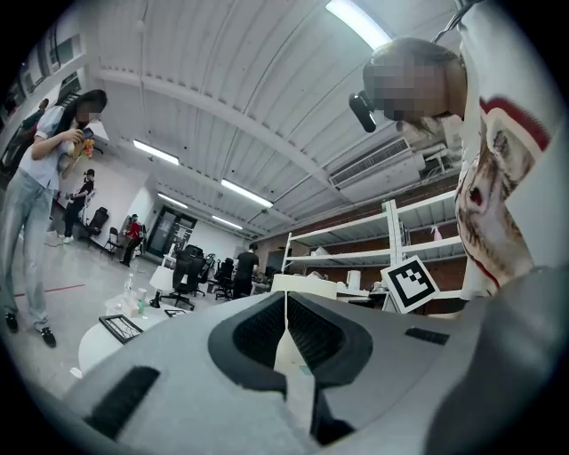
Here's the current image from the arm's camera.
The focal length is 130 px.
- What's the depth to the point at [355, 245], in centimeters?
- ~223.2 cm
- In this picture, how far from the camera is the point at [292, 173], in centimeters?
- ~263.4 cm
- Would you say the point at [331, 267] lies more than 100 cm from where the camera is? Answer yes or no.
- Yes
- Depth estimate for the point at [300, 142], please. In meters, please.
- ~1.932 m
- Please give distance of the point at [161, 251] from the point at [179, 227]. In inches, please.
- ~48.9 in
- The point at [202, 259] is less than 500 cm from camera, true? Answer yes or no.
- Yes
